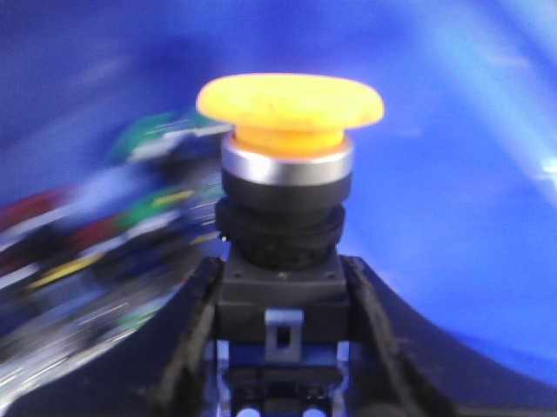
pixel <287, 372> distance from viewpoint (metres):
0.103
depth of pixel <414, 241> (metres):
0.278
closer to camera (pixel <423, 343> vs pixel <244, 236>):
pixel <423, 343>
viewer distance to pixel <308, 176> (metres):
0.094
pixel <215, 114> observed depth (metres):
0.096
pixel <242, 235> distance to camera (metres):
0.103
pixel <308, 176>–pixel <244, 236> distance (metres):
0.022
